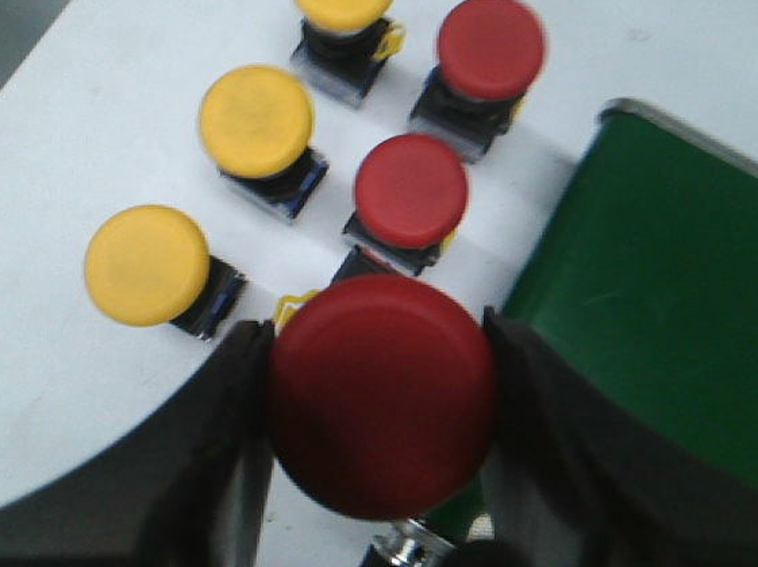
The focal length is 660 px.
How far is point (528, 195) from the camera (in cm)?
29.7
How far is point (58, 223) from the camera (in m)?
0.285
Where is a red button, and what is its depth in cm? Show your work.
Location: (381, 367)
Endpoints: (381, 276), (381, 519)
Size in pixels = 519 − 276 = 243 px
Physical size ≈ 3.8 cm
Depth = focal length × physical size ÷ size in pixels = 660 × 3.8 ÷ 243 = 10.3 cm
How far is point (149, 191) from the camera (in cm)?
29.0
